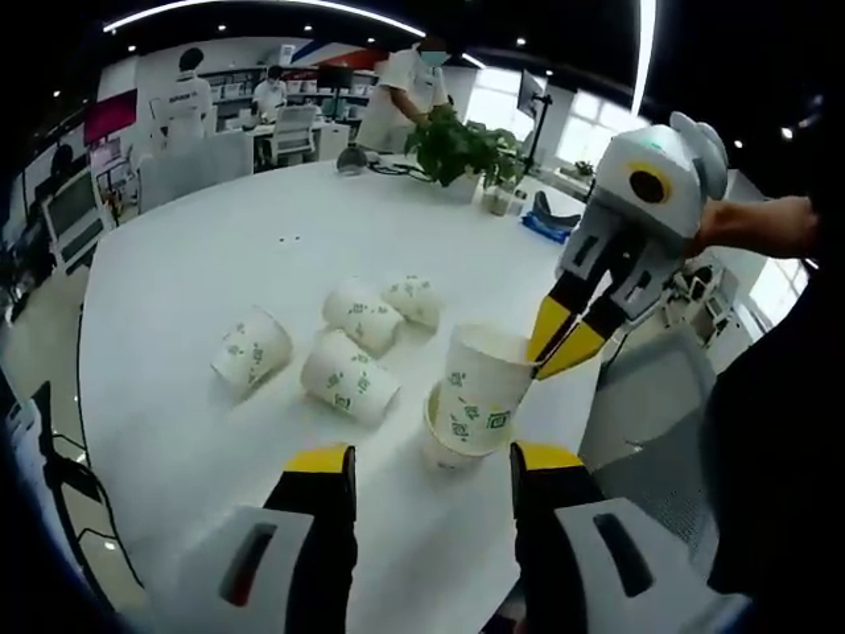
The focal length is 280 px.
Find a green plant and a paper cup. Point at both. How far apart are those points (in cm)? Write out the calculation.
Green plant: pixel (453, 148), depth ≈ 67.2 cm
Paper cup: pixel (341, 375), depth ≈ 23.8 cm
Gap across the image ≈ 53.8 cm
Depth gap = 67.2 − 23.8 = 43.4 cm
Total distance = √(gap across the image² + depth gap²) = √(53.8² + 43.4²) = 69.1 cm
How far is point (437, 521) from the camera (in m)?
0.205
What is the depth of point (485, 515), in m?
0.214
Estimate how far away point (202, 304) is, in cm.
32.0
